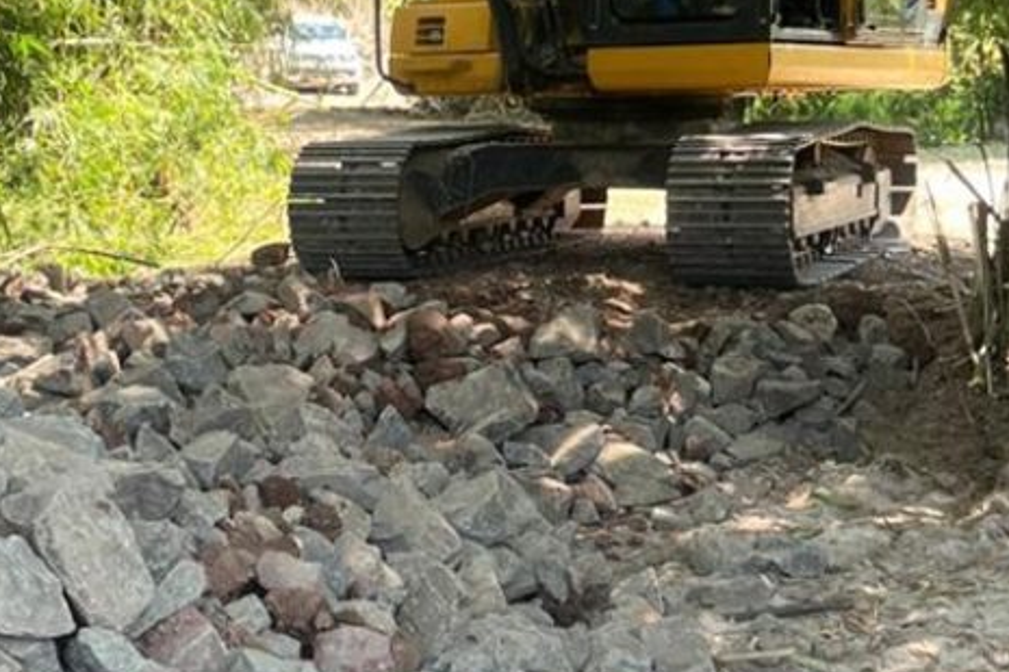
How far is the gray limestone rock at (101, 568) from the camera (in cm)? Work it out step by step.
Opposite edges: (53, 488), (136, 626)
Actual span ≈ 18.9 cm
Span in pixels = √((136 − 53)² + (626 − 488)²) = 161 px
Focal length ≈ 2160 px
Distance from the camera = focal length × actual span ÷ span in pixels = 2160 × 18.9 ÷ 161 = 253.6 cm
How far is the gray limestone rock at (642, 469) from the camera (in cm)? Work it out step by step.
Opposite edges: (593, 472), (677, 472)
Actual span ≈ 16.6 cm
Span in pixels = 677 − 593 = 84 px
Distance from the camera = focal length × actual span ÷ span in pixels = 2160 × 16.6 ÷ 84 = 426.9 cm
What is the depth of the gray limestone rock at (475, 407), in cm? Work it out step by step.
Opposite edges: (425, 403), (538, 403)
Actual span ≈ 24.1 cm
Span in pixels = 538 − 425 = 113 px
Distance from the camera = focal length × actual span ÷ span in pixels = 2160 × 24.1 ÷ 113 = 460.7 cm
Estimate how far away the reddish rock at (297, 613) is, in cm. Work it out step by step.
Opposite edges: (267, 613), (331, 613)
Actual span ≈ 8.1 cm
Span in pixels = 331 − 267 = 64 px
Distance from the camera = focal length × actual span ÷ span in pixels = 2160 × 8.1 ÷ 64 = 273.4 cm
